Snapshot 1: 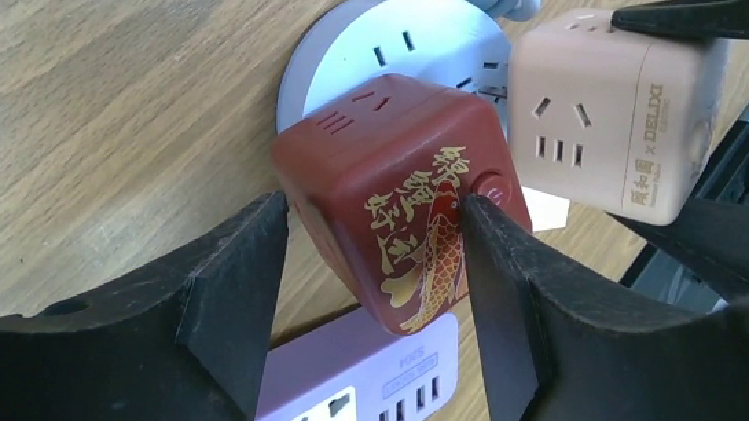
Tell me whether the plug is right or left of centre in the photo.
right
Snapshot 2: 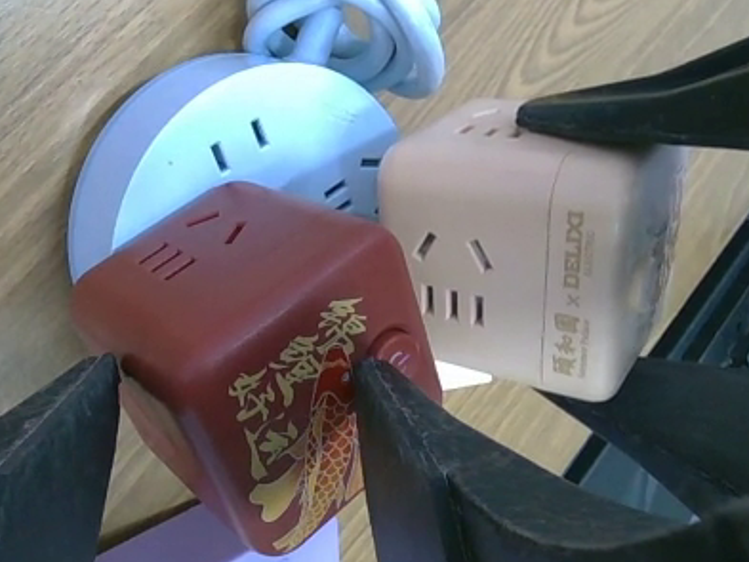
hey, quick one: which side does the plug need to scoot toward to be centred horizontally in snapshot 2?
left
